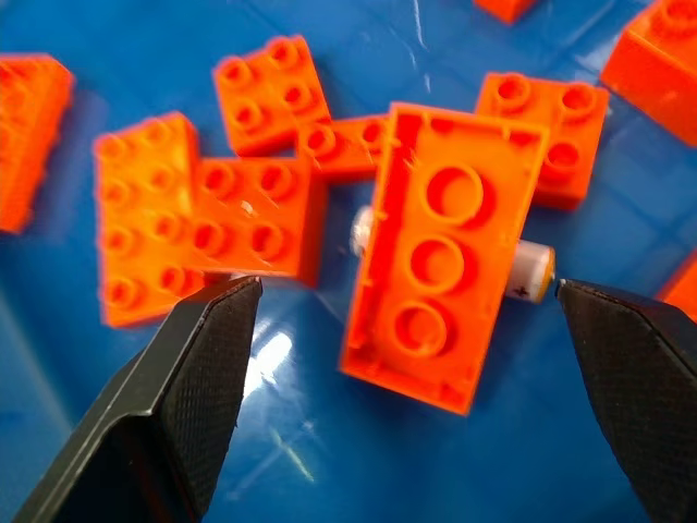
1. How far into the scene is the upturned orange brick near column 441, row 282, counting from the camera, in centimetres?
9.7
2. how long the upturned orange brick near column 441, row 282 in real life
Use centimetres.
6.6
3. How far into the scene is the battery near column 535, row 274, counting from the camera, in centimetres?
10.3
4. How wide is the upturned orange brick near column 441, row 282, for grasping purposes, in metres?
0.032
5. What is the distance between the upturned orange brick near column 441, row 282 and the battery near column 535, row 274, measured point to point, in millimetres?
24
